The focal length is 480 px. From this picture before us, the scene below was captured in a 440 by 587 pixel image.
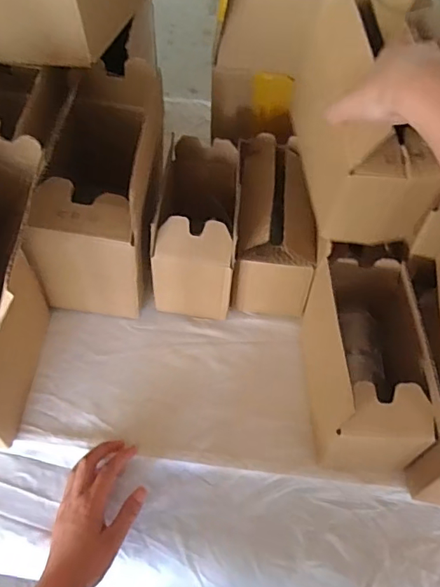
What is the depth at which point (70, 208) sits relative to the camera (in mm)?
516

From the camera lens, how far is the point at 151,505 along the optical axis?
0.52 meters

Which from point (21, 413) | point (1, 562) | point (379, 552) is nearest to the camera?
point (379, 552)

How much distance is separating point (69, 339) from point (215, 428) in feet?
0.70

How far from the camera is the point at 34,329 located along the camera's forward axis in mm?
572

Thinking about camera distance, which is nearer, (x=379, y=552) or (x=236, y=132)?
(x=379, y=552)

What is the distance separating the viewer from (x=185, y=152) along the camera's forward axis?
0.65m

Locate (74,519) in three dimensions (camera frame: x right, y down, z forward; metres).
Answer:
(-0.141, 0.220, 0.467)

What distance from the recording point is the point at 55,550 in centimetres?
46.5

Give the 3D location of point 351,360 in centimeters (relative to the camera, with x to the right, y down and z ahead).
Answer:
(15.1, 7.7, 55.5)

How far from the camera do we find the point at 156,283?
1.941 ft

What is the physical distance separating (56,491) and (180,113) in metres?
0.67

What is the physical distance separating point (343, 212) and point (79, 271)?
305mm

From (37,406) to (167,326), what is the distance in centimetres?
18.5

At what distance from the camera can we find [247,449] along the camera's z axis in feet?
1.81

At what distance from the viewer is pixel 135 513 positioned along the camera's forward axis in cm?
49.7

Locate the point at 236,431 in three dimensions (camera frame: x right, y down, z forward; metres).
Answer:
(0.019, 0.160, 0.560)

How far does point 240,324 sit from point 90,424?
0.22 m

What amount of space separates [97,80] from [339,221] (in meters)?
0.36

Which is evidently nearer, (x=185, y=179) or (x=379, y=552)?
(x=379, y=552)

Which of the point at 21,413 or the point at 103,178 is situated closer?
the point at 21,413

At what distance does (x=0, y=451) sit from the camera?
1.751 feet

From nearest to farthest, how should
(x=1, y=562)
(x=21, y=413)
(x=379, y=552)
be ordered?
(x=379, y=552)
(x=21, y=413)
(x=1, y=562)
